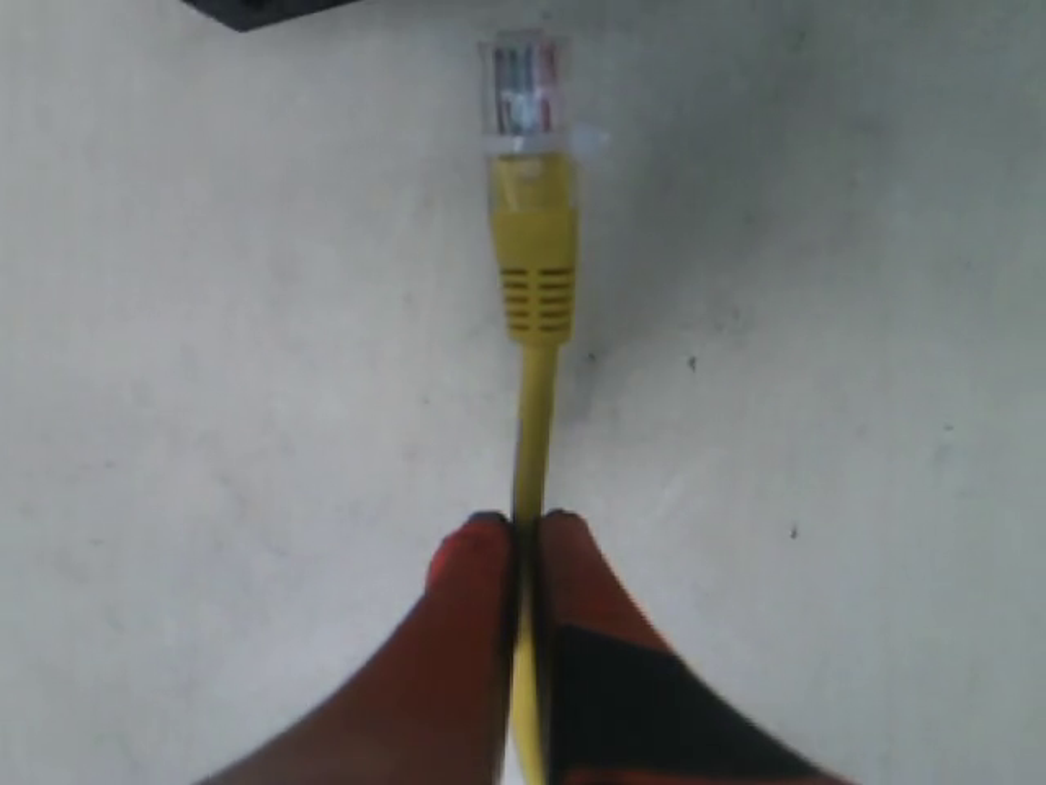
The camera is 15.3 cm above the tabletop.
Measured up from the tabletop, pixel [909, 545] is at 0.0 cm.
